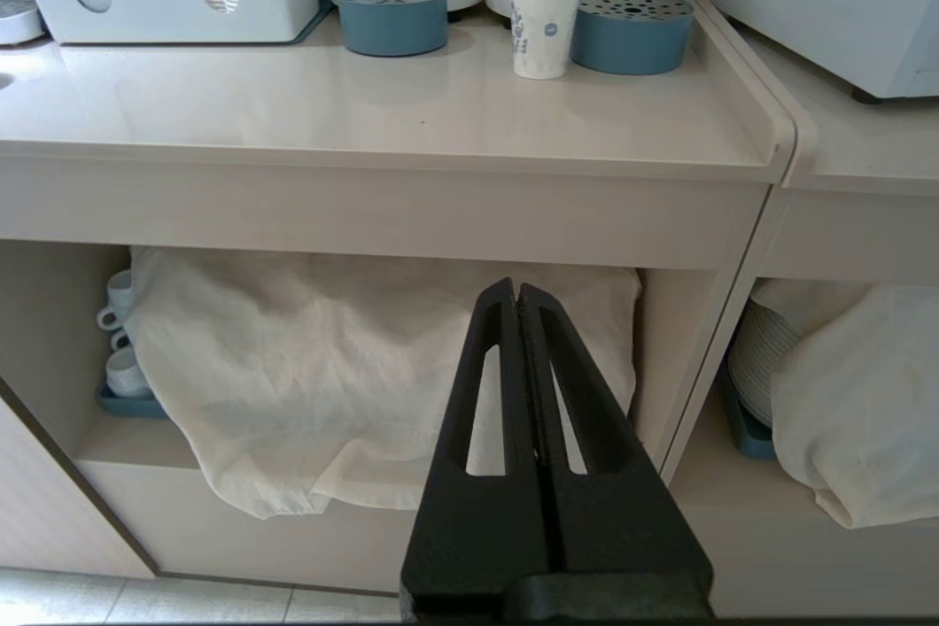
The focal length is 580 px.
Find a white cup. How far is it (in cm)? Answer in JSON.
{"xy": [129, 386], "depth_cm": 84.5}
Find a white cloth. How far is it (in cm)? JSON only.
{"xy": [298, 346], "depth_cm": 76.4}
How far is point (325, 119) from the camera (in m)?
0.494
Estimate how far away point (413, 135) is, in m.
0.469
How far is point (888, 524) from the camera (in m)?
0.746
